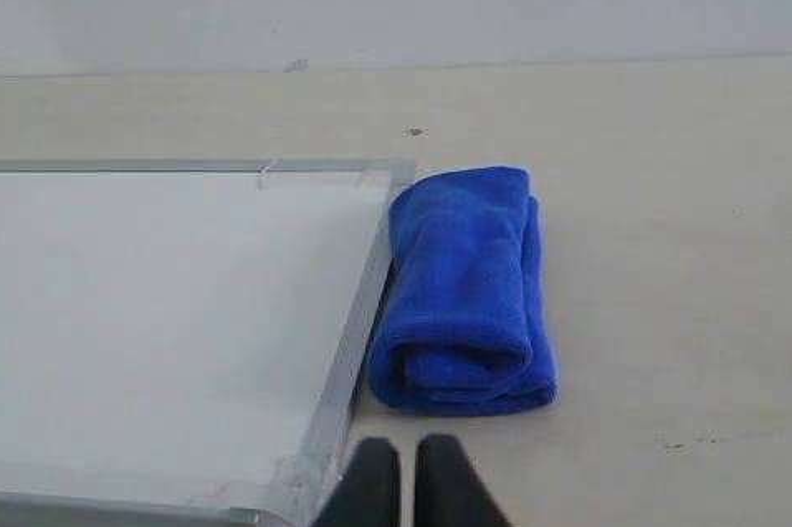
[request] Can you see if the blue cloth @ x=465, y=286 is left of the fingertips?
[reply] No.
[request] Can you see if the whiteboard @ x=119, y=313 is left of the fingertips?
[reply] Yes.
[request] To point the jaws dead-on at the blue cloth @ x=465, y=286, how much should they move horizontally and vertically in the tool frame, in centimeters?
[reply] Right: 2.6 centimeters / down: 5.6 centimeters.
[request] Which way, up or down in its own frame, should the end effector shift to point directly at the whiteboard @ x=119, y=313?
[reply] Down.
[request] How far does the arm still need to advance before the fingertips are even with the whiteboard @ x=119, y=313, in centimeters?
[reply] 29.0 centimeters.
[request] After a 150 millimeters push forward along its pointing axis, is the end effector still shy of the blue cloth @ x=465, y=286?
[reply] Yes.
